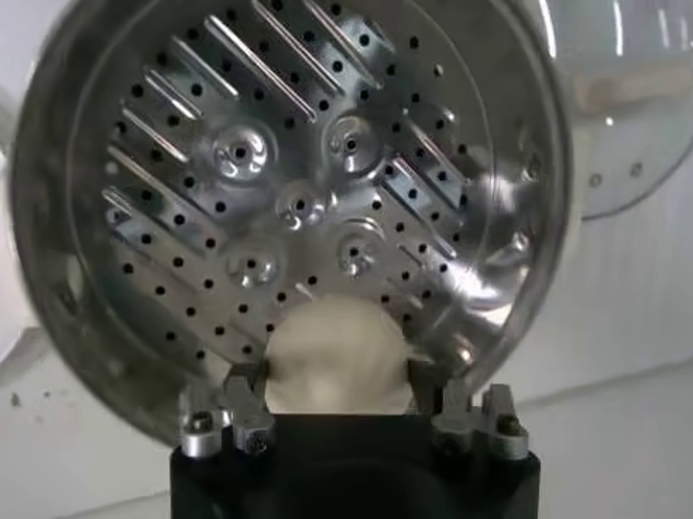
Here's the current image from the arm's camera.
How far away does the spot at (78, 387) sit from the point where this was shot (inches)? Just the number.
17.6
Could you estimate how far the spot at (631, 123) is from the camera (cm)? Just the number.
51.9
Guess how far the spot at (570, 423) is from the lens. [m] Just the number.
0.576
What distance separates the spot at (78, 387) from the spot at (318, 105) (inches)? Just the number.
14.7
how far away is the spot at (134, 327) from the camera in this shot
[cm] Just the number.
29.6
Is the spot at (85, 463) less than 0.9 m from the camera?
yep
